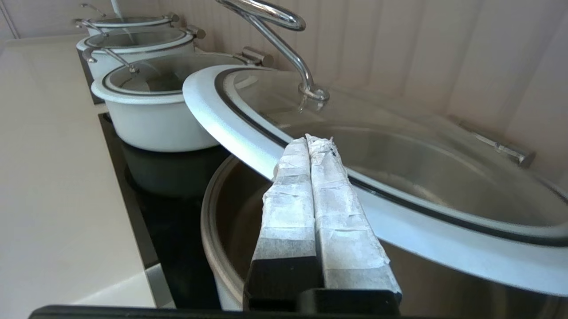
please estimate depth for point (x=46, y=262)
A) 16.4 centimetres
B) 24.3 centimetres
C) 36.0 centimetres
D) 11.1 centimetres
C
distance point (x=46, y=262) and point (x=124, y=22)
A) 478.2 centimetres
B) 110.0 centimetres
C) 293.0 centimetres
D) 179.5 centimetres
B
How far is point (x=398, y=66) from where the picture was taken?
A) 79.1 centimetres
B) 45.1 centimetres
B
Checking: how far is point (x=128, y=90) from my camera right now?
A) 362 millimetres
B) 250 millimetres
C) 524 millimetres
C
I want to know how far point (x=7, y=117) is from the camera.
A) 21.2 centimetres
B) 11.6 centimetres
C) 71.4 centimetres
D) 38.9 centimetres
C
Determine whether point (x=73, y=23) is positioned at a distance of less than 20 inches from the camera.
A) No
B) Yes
A
